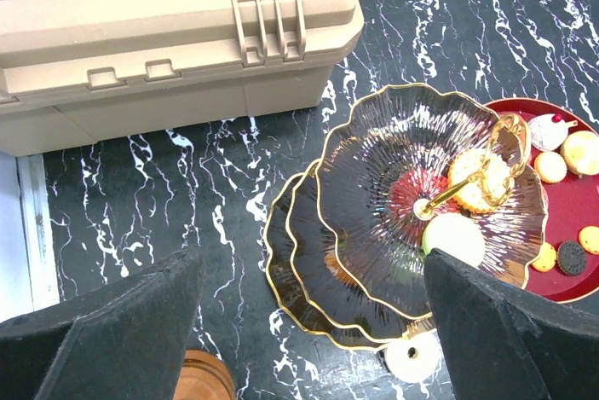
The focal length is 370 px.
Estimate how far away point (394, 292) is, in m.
0.232
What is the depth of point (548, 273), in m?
0.522
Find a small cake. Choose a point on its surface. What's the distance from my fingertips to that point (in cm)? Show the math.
Where the fingertips would meet: at (312, 251), depth: about 14.9 cm
Small cake: at (550, 165), depth: about 54.5 cm
Forward = object depth - fingertip depth = 54.5 - 14.9 = 39.6 cm
Right of the fingertips: about 34.8 cm
Down from the fingertips: about -8.0 cm
Total distance = sqrt(forward^2 + right^2 + down^2) = sqrt(39.6^2 + 34.8^2 + (-8.0)^2) = 53.3 cm
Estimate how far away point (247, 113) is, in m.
0.503
